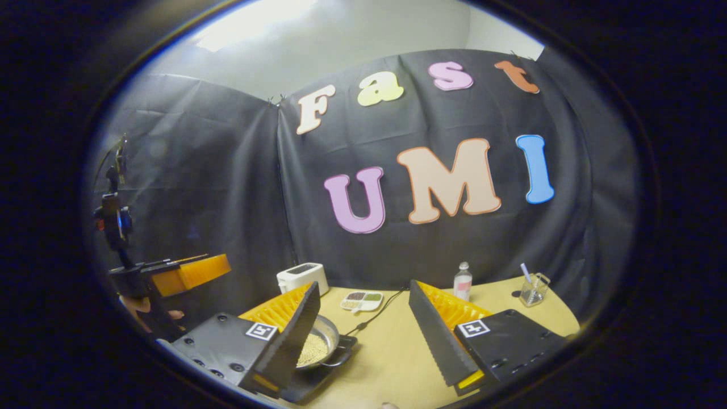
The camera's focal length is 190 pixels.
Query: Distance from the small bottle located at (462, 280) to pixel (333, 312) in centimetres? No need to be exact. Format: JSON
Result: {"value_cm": 47}
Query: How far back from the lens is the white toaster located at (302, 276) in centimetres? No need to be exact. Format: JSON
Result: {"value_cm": 63}
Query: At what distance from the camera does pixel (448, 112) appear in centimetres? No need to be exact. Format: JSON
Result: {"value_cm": 58}
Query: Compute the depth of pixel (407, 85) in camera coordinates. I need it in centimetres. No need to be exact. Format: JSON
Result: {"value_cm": 63}
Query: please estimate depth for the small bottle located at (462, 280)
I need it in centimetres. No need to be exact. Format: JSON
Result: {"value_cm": 48}
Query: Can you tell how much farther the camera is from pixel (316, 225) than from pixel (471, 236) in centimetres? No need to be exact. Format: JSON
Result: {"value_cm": 27}
